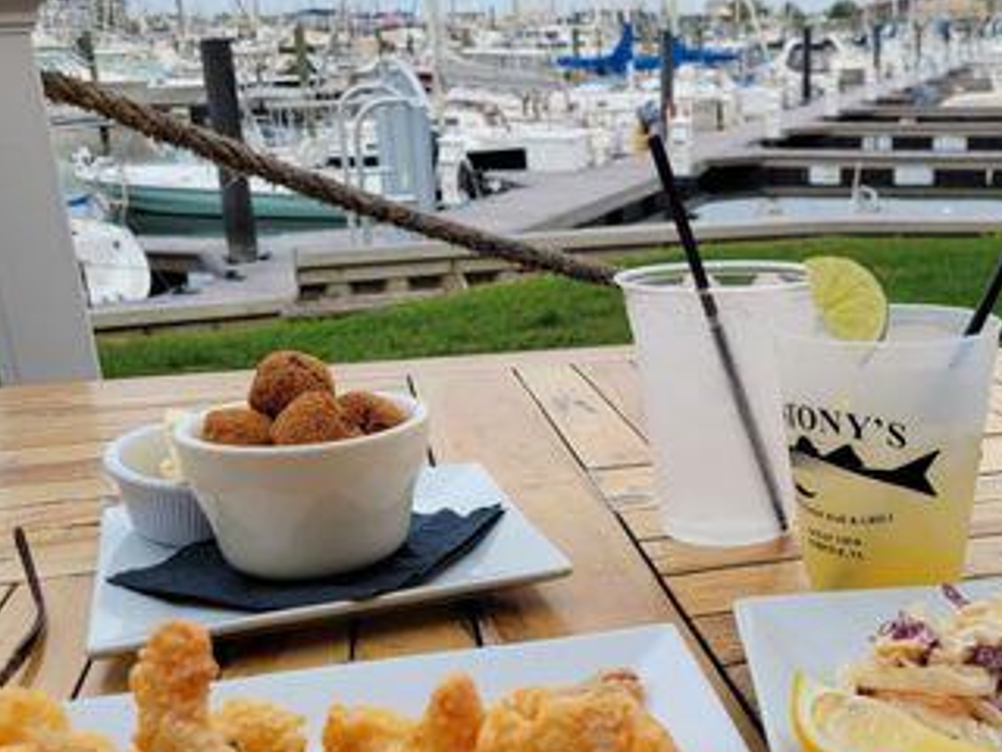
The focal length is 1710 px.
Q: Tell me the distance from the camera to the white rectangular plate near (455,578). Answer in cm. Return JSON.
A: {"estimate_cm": 70.0}
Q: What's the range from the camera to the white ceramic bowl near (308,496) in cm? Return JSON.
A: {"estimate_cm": 66.6}
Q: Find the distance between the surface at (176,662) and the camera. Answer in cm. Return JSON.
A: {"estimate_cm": 50.5}
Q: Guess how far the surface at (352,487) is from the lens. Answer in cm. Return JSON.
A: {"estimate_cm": 67.2}
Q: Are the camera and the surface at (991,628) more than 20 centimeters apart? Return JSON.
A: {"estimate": true}
